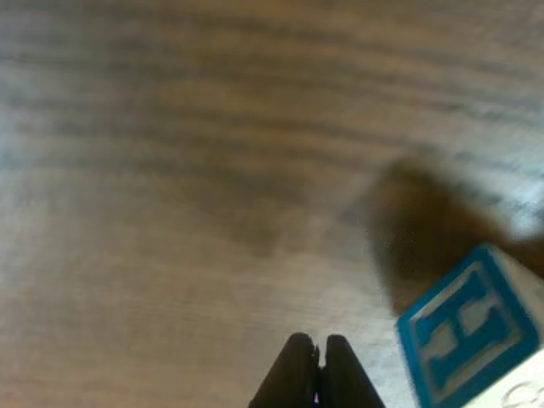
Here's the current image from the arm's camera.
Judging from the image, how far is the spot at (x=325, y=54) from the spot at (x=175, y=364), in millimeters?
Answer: I'd say 85 millimeters.
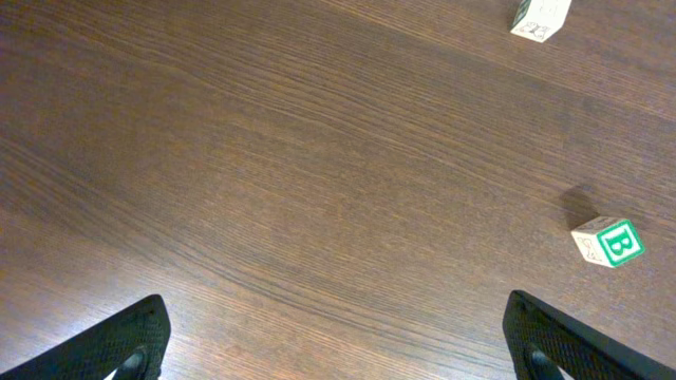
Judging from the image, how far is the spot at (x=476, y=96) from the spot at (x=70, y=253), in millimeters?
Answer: I'd say 404 millimeters.
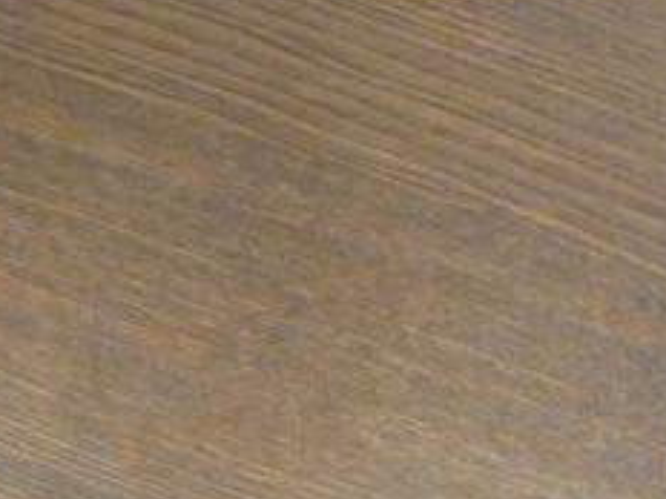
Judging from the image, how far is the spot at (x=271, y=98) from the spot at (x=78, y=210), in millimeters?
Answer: I'd say 74 millimeters.
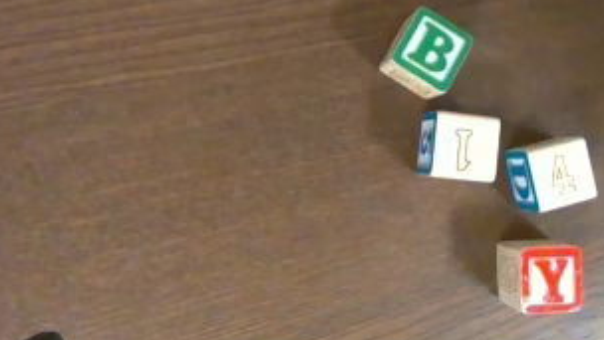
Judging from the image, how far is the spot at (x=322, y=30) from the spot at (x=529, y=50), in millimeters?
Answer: I'd say 107 millimeters.
